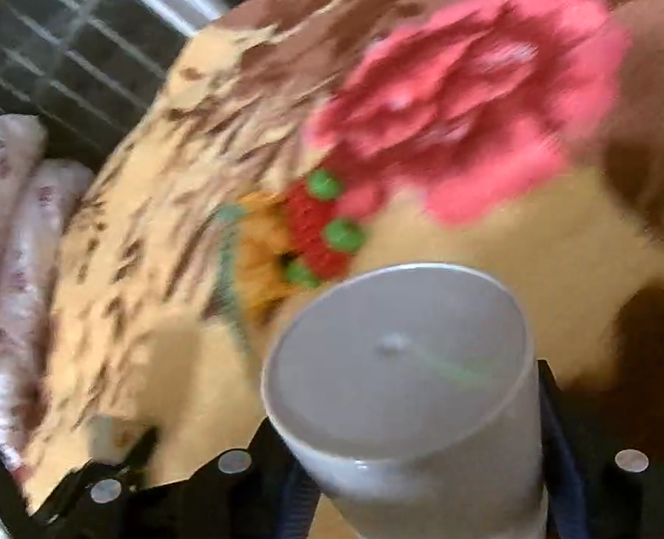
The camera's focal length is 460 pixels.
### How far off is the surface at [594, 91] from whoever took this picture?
Depth: 6.6 in.

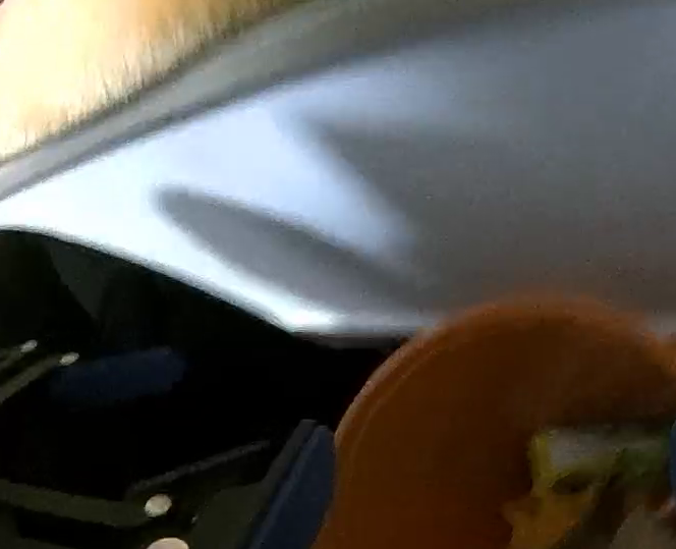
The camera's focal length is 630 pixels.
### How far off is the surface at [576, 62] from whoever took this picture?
Depth: 7.9 in.

